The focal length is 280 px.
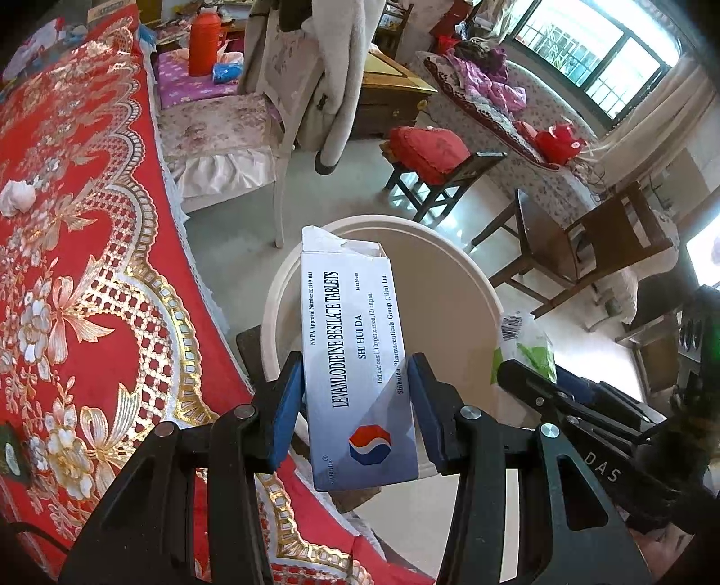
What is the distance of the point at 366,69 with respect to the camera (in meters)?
1.147

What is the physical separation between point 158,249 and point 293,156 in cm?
129.0

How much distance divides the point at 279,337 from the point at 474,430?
0.182m

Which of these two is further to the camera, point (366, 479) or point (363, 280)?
point (363, 280)

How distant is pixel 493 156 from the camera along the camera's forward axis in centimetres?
92.3

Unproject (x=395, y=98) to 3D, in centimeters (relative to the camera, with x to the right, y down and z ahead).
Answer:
(21.7, -108.4, 124.7)

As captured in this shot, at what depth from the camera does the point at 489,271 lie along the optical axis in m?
1.361

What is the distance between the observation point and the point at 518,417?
143 mm

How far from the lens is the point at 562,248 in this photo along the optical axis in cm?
100.0

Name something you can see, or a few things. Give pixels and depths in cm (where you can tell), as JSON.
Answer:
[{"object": "white tablet box", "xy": [358, 360], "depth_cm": 11.3}, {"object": "red tablecloth", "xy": [81, 270]}, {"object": "cream bucket", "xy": [477, 288], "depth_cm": 30.8}]

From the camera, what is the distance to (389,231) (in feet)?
0.978

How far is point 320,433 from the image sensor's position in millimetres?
99

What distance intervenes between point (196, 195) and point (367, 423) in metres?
0.656

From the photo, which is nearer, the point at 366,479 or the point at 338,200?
the point at 366,479

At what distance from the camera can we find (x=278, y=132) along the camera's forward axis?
0.658 meters

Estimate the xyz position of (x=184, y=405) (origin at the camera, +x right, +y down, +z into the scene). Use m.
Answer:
(-0.097, 0.063, 0.127)

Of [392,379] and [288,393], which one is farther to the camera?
[392,379]

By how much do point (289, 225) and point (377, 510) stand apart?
1.120 meters
